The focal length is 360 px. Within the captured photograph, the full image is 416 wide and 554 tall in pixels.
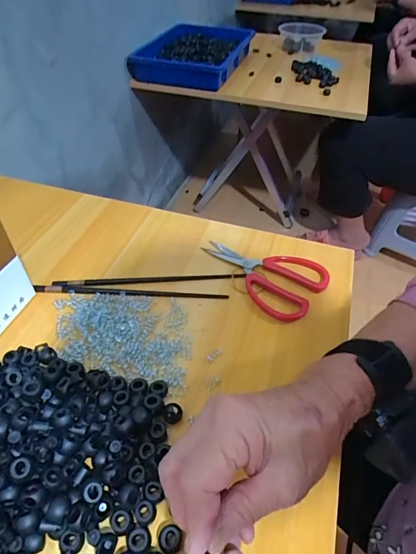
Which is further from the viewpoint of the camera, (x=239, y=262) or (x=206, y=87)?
(x=206, y=87)

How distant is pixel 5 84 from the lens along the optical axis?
0.624 metres

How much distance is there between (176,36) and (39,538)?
1179mm

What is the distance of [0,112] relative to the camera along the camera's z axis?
62.8 centimetres

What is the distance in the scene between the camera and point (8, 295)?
40.2cm

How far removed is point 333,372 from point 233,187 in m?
1.351

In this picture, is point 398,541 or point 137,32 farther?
point 137,32

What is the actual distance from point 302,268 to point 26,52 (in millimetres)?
605

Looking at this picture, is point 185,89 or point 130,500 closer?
point 130,500

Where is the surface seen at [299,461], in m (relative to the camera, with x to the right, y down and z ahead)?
(0.055, 0.111, 0.218)

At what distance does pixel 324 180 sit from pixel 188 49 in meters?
0.569

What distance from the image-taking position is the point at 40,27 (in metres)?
0.630

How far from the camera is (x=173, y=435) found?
32.8cm

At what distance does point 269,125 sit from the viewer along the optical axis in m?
1.241

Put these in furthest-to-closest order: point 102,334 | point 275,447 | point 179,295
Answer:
point 179,295
point 102,334
point 275,447

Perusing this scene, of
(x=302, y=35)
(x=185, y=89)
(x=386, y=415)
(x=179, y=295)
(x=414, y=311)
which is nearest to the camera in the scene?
(x=386, y=415)

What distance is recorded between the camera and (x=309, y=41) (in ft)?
3.806

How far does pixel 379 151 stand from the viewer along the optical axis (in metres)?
0.998

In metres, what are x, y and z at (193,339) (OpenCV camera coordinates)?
(-0.015, 0.068, 0.396)

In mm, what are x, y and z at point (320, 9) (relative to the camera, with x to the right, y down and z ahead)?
(536, -1285, 1742)

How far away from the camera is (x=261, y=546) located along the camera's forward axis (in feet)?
0.872

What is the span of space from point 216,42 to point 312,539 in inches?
48.50

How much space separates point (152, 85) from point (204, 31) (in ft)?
1.034
